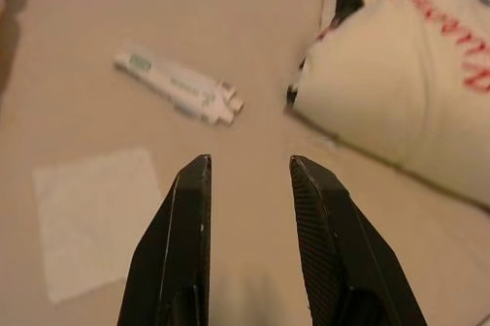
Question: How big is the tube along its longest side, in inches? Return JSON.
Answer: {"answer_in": 5.7}

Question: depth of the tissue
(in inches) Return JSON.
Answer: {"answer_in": 12.5}

